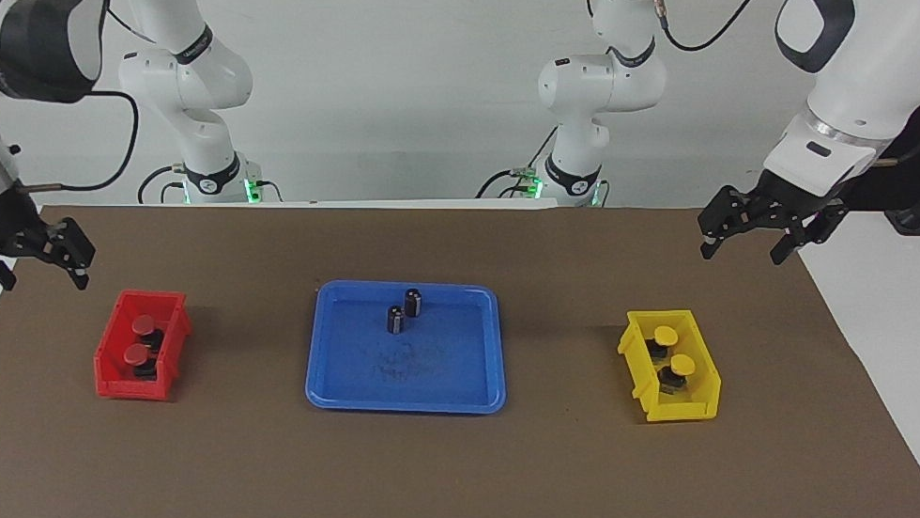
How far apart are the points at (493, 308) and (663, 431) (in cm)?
35.0
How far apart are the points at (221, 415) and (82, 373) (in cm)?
26.1
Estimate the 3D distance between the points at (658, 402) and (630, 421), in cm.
5.6
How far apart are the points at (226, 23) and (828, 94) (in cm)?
142.5
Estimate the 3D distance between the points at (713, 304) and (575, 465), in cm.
46.1
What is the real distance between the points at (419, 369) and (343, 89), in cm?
104.2
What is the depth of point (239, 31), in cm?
155.1
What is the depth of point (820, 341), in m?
1.065
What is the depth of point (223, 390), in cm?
98.3
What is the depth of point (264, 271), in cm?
113.7
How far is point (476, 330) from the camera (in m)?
1.063
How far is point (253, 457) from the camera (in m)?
0.915
